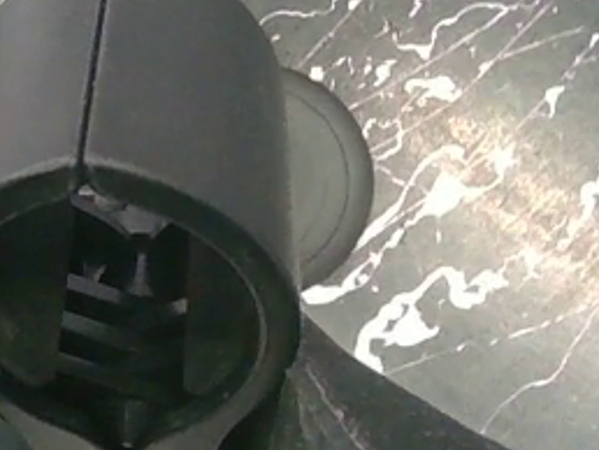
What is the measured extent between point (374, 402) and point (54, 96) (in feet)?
0.151

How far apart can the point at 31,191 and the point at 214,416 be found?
0.139 feet

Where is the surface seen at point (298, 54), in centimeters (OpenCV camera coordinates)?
(-0.1, -8.1, 43.6)

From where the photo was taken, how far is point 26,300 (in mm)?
113

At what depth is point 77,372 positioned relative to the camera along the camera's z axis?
11.6cm

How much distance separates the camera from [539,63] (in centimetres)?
42.1

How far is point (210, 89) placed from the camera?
101mm

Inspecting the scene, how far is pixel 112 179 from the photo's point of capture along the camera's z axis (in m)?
0.087

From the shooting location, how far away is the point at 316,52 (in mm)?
435

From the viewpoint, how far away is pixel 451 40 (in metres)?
0.427

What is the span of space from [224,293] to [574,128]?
0.336 meters

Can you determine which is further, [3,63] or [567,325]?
[567,325]

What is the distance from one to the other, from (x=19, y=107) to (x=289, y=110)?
0.337 m

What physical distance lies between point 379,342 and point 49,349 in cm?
32.3

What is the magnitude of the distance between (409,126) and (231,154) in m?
0.338

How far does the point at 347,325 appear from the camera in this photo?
430 millimetres

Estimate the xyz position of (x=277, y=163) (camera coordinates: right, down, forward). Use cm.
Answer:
(-0.3, -0.7, 10.6)

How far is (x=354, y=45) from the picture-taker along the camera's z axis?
0.433 meters

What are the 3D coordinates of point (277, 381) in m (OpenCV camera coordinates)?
(-0.003, 0.019, 0.113)
